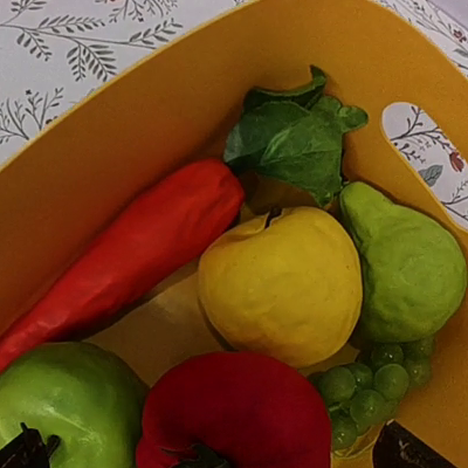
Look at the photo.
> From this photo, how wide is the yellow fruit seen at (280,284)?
About 6.8 cm.
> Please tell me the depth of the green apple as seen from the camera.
About 14.1 cm.
